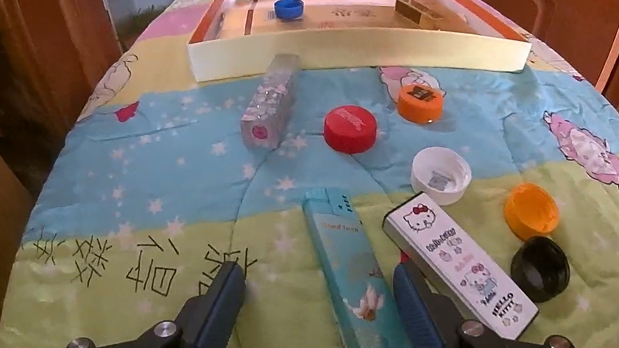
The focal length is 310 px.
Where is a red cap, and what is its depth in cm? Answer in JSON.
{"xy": [350, 127], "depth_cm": 16.8}
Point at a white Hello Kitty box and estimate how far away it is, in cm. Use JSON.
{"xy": [452, 261], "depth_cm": 11.6}
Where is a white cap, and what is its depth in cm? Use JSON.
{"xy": [440, 173], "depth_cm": 15.0}
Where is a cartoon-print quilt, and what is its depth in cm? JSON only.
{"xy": [154, 191], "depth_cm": 15.1}
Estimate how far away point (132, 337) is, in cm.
10.1
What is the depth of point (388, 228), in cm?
13.3
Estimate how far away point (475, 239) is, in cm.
13.3
